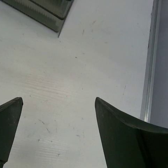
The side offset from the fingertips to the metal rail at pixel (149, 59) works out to 24.1 centimetres right.
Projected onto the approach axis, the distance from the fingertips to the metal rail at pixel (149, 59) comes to 21.2 centimetres.
